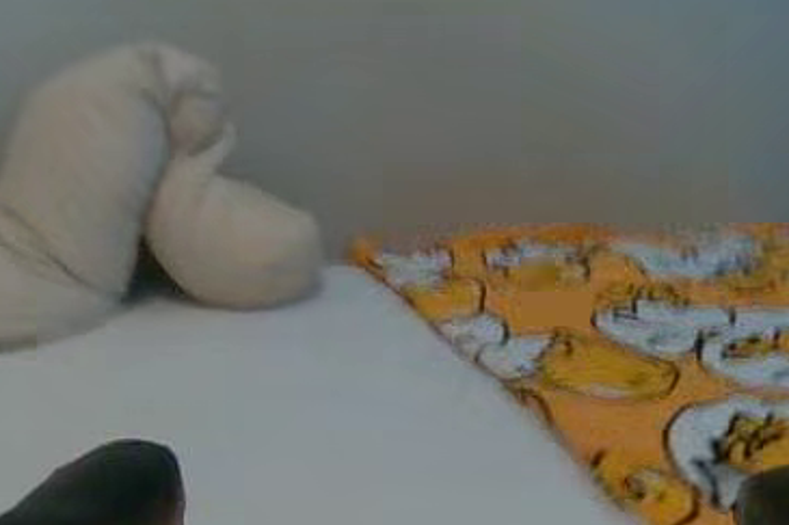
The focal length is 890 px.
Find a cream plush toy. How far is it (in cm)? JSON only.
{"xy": [89, 204], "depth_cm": 97.5}
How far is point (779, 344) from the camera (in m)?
0.904
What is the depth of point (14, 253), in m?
0.959
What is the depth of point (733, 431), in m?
0.723
